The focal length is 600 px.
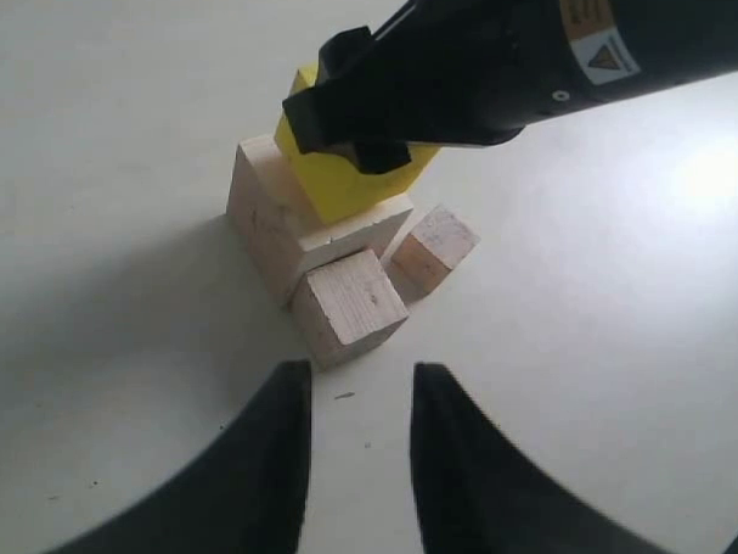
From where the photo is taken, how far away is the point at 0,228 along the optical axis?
1.207 ft

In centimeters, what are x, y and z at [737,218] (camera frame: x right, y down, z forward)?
(34.7, -5.5, 57.1)

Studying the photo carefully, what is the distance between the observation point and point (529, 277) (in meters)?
0.470

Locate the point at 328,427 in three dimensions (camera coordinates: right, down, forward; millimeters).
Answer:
(-25, 92, 374)

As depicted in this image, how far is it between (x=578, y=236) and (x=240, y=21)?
339 millimetres

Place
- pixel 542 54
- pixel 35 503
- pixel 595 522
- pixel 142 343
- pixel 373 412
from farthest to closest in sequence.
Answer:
pixel 373 412 → pixel 142 343 → pixel 35 503 → pixel 542 54 → pixel 595 522

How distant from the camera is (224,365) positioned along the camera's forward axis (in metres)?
0.372

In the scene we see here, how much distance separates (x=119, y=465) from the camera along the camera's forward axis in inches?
13.07

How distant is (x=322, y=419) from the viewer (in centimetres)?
37.5

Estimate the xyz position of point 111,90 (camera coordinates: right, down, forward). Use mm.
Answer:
(-189, -137, 434)

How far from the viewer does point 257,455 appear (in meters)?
0.082

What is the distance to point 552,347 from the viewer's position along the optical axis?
1.470 ft

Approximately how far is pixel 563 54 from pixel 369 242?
223 mm

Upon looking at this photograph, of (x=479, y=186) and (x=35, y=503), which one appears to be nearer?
(x=35, y=503)

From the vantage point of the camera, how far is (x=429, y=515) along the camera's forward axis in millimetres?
102

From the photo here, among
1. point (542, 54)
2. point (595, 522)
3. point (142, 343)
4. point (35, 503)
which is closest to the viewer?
point (595, 522)

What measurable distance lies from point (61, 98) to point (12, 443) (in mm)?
237

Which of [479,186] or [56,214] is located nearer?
[56,214]

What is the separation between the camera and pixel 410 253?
0.420 m

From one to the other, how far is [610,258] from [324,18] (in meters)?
0.326

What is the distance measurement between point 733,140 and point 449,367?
1.431 feet

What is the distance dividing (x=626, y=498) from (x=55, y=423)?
358 mm

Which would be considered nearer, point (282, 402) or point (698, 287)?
point (282, 402)
